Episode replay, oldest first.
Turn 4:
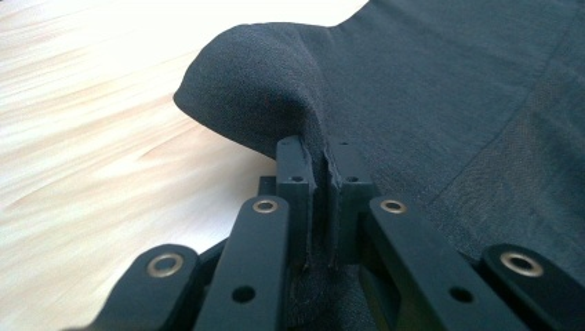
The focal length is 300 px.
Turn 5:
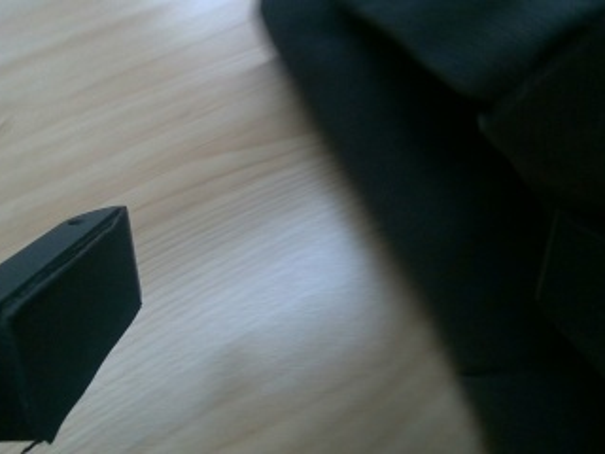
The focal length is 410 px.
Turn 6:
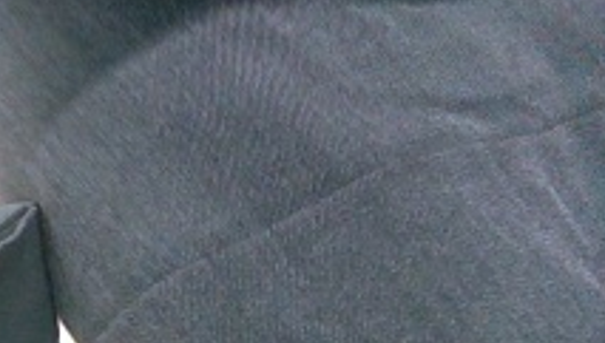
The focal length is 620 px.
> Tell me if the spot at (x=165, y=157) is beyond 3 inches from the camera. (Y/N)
Y
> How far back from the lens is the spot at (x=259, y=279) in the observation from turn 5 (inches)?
The depth is 6.4 inches.
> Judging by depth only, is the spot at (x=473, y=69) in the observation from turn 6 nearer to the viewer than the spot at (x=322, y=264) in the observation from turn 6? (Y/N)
N
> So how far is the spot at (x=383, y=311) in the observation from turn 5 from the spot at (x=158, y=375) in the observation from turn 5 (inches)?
It comes to 3.4 inches.
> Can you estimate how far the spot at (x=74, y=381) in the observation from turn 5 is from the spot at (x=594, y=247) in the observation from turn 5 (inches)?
~3.7 inches
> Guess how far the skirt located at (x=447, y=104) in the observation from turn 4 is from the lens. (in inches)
About 7.8 inches.
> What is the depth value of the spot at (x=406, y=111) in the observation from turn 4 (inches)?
7.6 inches from the camera.
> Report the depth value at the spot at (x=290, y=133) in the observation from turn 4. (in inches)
Maybe 4.6 inches.
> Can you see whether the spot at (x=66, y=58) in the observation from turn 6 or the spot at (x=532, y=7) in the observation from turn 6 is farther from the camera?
Probably the spot at (x=532, y=7) in the observation from turn 6.
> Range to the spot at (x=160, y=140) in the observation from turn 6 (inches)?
Maybe 3.9 inches.
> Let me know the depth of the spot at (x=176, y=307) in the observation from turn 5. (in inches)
Maybe 6.3 inches.
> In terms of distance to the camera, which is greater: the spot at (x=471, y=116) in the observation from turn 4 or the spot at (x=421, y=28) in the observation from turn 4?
The spot at (x=421, y=28) in the observation from turn 4, by depth.
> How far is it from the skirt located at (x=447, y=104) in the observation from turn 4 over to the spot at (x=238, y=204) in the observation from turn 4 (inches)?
roughly 5.9 inches
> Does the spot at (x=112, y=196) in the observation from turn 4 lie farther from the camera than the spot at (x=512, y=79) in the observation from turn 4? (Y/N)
N
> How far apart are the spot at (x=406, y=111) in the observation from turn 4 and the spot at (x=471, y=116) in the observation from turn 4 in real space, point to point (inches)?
That's roughly 1.7 inches.
